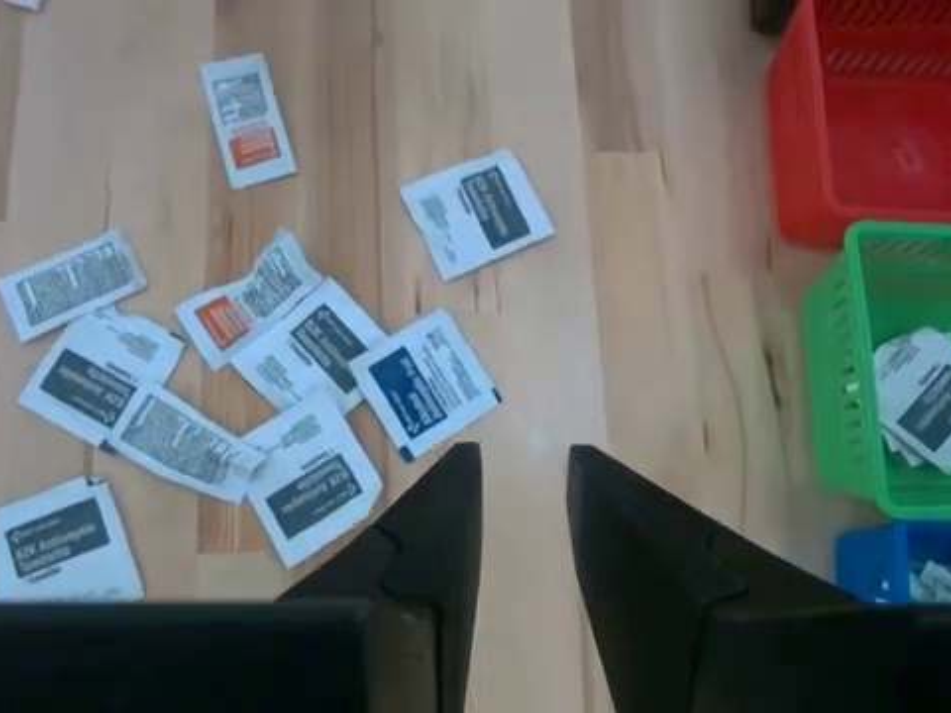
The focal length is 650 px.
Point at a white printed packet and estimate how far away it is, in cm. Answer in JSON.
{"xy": [426, 385], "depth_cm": 28.2}
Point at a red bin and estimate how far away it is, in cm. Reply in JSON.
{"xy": [932, 92], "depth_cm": 32.5}
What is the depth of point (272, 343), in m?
0.28
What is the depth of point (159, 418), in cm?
26.9
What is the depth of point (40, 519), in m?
0.26
